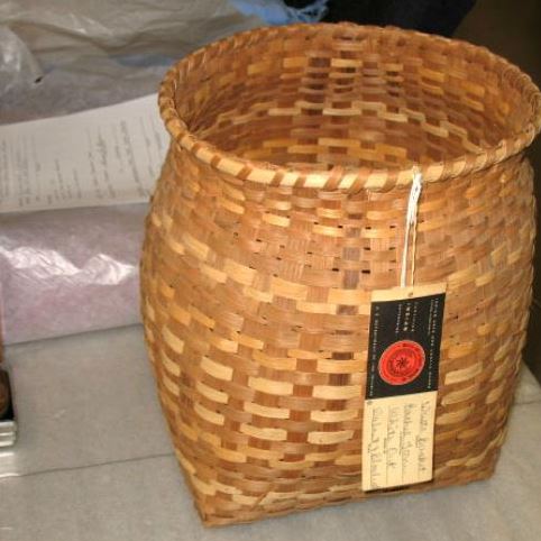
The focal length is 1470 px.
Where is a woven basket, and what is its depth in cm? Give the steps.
Pixel: (323, 253)
Endpoints: (249, 519), (401, 30)
Span in the image = sqrt((401 - 249)^2 + (519 - 30)^2) = 512 px
True span: about 38.0 cm
Distance = focal length * true span / span in the image = 1470 * 38.0 / 512 = 109.1 cm
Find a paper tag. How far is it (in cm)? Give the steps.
Pixel: (402, 386)
Endpoints: (391, 487), (411, 287)
Span in the image = sqrt((411 - 391)^2 + (487 - 287)^2) = 201 px
True span: about 14.7 cm
Distance = focal length * true span / span in the image = 1470 * 14.7 / 201 = 107.5 cm
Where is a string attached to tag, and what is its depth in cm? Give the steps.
Pixel: (411, 227)
Endpoints: (404, 286), (416, 167)
Span in the image = sqrt((416 - 404)^2 + (286 - 167)^2) = 120 px
True span: about 8.2 cm
Distance = focal length * true span / span in the image = 1470 * 8.2 / 120 = 100.4 cm
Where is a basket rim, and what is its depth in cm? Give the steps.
Pixel: (347, 174)
Endpoints: (162, 117), (539, 130)
Span in the image = sqrt((539 - 162)^2 + (130 - 117)^2) = 377 px
True span: about 25.6 cm
Distance = focal length * true span / span in the image = 1470 * 25.6 / 377 = 99.8 cm
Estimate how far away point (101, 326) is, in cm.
134.6
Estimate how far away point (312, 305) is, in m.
1.031
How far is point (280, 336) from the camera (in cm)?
104.2
